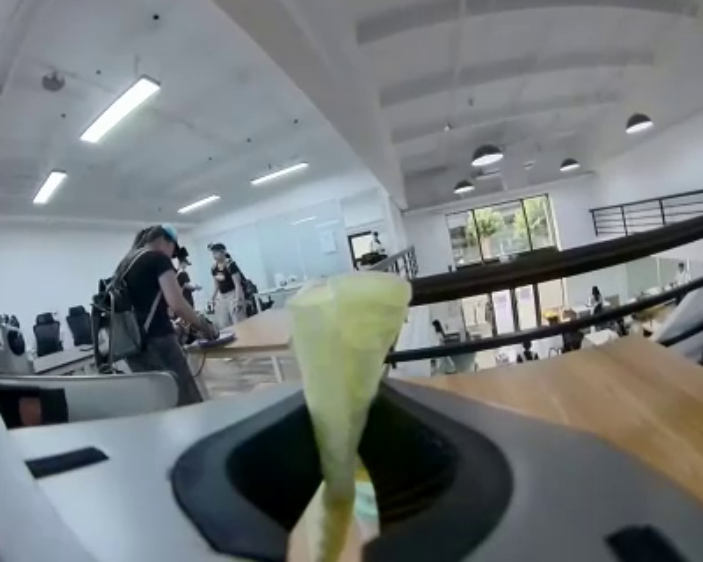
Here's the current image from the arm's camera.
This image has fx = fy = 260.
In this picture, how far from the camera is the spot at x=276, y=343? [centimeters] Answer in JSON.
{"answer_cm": 130.4}
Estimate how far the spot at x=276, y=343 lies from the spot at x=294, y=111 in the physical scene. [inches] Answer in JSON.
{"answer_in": 149.2}
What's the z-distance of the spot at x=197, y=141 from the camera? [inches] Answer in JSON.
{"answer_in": 145.9}
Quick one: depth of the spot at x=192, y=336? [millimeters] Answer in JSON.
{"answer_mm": 1505}
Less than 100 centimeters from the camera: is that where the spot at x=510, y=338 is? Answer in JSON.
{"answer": true}
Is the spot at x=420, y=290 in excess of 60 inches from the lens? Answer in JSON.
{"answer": false}
